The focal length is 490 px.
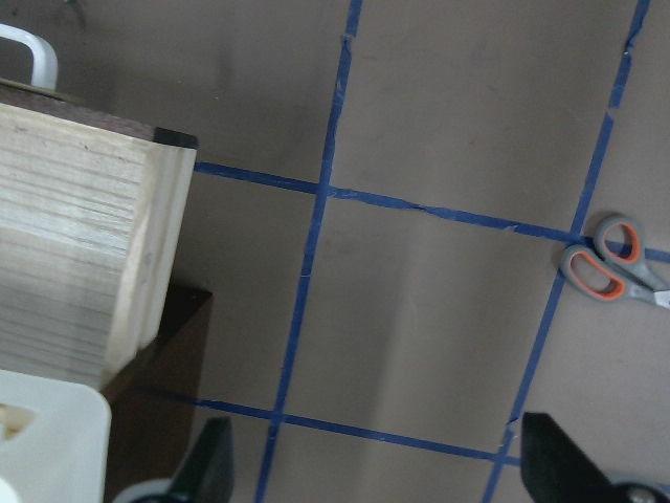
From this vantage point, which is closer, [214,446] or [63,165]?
[214,446]

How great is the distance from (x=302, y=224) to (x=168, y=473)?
0.261 m

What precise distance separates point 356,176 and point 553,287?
0.710ft

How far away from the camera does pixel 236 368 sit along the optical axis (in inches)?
19.46

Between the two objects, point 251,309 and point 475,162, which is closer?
point 475,162

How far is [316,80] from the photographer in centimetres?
42.9

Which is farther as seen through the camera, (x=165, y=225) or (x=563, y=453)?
(x=165, y=225)

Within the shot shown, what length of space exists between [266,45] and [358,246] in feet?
0.645

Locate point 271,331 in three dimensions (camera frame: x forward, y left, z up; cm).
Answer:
(48.4, 6.5, -8.0)

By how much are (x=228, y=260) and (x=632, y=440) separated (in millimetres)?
452

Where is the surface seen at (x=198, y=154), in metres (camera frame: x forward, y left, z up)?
(0.447, 0.127, 0.089)

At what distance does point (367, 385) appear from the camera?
494 mm

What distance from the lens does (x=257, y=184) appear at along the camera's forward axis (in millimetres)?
452

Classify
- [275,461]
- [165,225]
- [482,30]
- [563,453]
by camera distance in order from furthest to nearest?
[275,461] → [482,30] → [165,225] → [563,453]

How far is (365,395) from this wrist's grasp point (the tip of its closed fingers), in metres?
0.349

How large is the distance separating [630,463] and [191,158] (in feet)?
1.731

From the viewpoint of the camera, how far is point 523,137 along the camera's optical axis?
1.428 feet

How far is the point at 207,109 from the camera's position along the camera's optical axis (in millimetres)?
438

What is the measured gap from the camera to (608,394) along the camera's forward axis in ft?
1.607

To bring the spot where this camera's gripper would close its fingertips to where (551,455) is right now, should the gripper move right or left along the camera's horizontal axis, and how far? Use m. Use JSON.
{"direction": "right", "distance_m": 0.043}

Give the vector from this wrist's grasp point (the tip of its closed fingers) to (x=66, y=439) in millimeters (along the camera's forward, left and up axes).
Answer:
(83, 148, -37)

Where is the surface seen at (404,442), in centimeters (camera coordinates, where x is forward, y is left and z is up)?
(50.8, -7.0, -19.9)

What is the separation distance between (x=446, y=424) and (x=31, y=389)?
382 mm

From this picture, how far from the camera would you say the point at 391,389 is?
495 mm

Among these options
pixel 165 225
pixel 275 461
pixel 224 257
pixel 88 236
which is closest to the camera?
pixel 165 225

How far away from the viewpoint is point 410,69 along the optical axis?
42.5cm

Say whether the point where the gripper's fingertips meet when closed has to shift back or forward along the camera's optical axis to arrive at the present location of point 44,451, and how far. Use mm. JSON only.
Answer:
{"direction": "forward", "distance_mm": 71}
